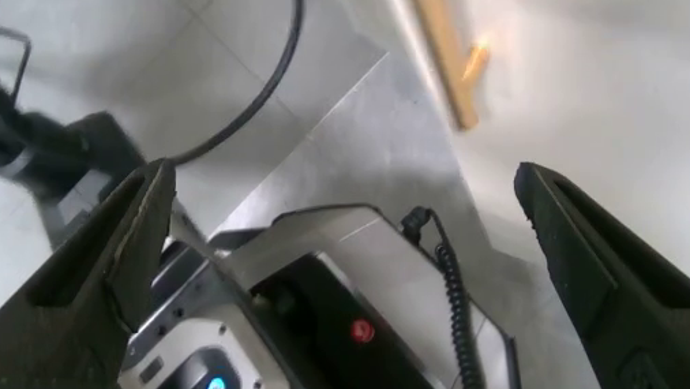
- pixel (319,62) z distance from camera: 900 millimeters
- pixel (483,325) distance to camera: 534 millimeters
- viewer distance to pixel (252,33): 761 millimeters
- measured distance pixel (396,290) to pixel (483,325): 108 millimeters
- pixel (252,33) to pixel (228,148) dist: 247 millimeters
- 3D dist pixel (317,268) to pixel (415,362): 172 millimeters
